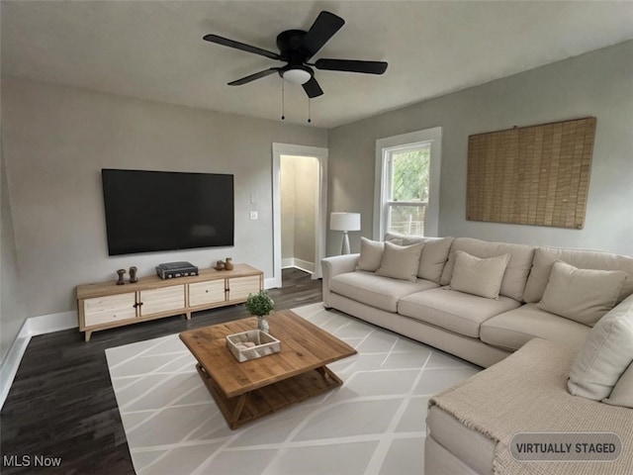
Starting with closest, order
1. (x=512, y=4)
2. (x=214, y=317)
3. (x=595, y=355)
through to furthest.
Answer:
(x=595, y=355)
(x=512, y=4)
(x=214, y=317)

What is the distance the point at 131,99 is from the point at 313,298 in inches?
131

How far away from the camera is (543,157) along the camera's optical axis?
116 inches

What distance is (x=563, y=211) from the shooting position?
287 cm

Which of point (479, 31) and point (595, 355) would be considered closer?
point (595, 355)

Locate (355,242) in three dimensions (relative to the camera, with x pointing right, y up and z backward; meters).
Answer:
(0.62, -0.09, -5.05)

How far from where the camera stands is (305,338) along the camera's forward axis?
89.7 inches

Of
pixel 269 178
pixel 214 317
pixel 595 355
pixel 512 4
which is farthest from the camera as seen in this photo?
pixel 269 178

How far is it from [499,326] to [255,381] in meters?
1.76

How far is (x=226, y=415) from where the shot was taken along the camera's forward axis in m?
1.98

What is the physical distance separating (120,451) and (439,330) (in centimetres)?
238

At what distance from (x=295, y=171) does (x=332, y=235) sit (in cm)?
170

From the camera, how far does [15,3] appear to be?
1.91 meters

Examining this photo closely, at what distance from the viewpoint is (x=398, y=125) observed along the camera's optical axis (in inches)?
167

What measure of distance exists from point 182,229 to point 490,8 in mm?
3729

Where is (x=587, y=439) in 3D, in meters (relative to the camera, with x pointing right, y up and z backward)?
(0.99, -0.74, -1.17)

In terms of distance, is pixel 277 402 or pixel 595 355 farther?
pixel 277 402

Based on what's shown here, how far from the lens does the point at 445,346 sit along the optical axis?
8.85ft

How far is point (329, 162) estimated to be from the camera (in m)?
5.43

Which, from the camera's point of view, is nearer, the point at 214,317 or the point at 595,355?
the point at 595,355

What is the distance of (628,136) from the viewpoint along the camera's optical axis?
98.7 inches

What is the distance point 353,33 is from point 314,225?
3862 millimetres

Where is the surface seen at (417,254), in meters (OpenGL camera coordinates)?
(1.09, -0.19, -3.44)
